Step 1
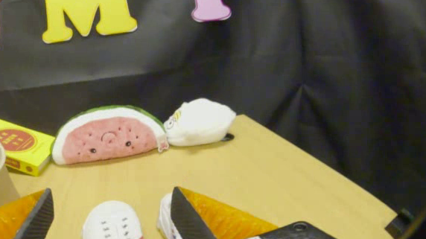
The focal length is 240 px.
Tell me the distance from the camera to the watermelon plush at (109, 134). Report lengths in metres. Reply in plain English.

The distance between the camera and the watermelon plush at (109, 134) comes out to 0.532 m.

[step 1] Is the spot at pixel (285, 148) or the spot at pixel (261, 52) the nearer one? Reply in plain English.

Of the spot at pixel (285, 148) and the spot at pixel (261, 52), nearest the camera position is the spot at pixel (285, 148).

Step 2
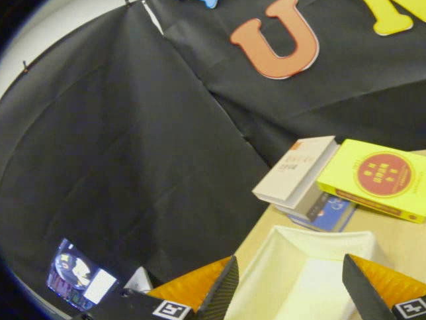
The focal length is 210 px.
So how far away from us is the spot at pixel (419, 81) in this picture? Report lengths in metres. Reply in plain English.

From where the picture was taken, the spot at pixel (419, 81) is about 0.344 m away.

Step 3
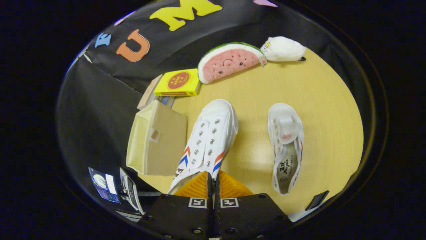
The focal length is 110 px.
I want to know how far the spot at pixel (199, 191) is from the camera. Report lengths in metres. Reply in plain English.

From the lens, the spot at pixel (199, 191) is about 0.084 m away.

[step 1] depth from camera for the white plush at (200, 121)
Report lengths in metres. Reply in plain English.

The distance between the lens and the white plush at (200, 121) is 0.606 m.

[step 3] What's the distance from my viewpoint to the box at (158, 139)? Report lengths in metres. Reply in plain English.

The distance between the camera and the box at (158, 139) comes out to 0.275 m.

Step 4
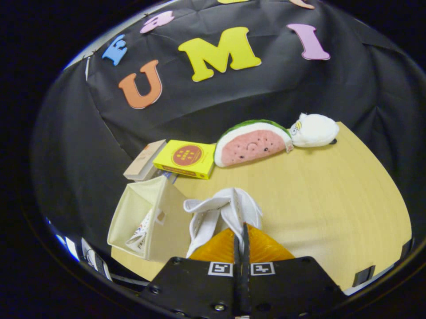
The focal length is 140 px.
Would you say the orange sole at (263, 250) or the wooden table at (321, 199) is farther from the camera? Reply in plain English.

Between the wooden table at (321, 199) and the orange sole at (263, 250), the one that lies farther from the camera is the wooden table.

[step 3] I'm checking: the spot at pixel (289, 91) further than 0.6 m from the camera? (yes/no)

no

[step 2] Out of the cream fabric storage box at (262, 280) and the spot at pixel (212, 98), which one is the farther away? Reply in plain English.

Of the two, the cream fabric storage box at (262, 280) and the spot at pixel (212, 98), the farther is the spot at pixel (212, 98).

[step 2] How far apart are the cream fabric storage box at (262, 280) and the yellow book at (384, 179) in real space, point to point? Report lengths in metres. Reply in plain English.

The segment joining the cream fabric storage box at (262, 280) and the yellow book at (384, 179) has a length of 0.353 m.

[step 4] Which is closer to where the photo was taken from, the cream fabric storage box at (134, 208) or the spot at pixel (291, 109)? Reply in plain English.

Of the cream fabric storage box at (134, 208) and the spot at pixel (291, 109), the shallower in depth is the cream fabric storage box at (134, 208).

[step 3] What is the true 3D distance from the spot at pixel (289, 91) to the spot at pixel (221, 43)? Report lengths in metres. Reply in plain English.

The straight-line distance between the spot at pixel (289, 91) and the spot at pixel (221, 43) is 0.538 m.

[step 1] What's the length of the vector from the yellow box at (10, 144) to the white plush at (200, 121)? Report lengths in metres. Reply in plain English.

Straight-line distance, the yellow box at (10, 144) to the white plush at (200, 121): 0.493 m.

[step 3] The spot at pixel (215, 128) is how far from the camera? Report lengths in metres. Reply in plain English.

The camera sees the spot at pixel (215, 128) at a depth of 0.159 m.

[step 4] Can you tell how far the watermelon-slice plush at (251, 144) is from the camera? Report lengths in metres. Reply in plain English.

Relative to the camera, the watermelon-slice plush at (251, 144) sits at a depth of 0.471 m.

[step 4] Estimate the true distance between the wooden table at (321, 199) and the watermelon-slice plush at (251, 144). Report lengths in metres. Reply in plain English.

A straight line from the wooden table at (321, 199) to the watermelon-slice plush at (251, 144) would be 0.301 m long.

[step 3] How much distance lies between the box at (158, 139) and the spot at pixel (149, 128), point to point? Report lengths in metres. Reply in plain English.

The distance of the box at (158, 139) from the spot at pixel (149, 128) is about 0.045 m.

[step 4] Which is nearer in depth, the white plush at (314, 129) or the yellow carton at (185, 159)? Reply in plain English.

Of the white plush at (314, 129) and the yellow carton at (185, 159), the one in front from the camera's view is the white plush.

